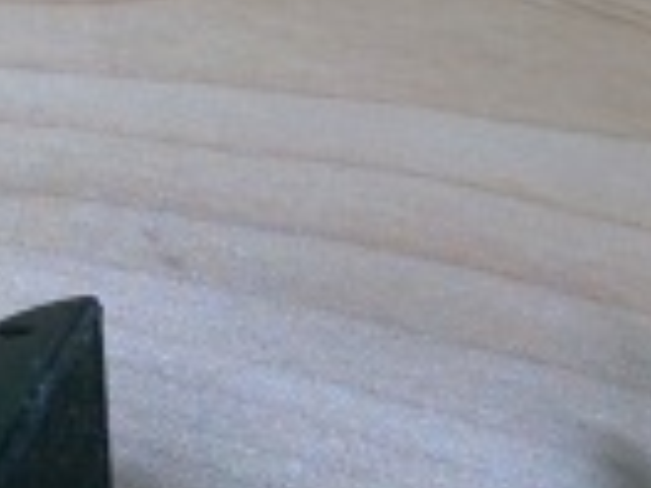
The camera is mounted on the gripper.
The distance from the camera to point column 224, row 485 is 0.105 metres.
The camera is separated from point column 564, row 91 by 0.136 metres.
Point column 554, row 71 lies at roughly 0.138 metres from the camera.
Comparing how far point column 258, row 17 and point column 377, row 268 are from the camera, the farther is point column 258, row 17.
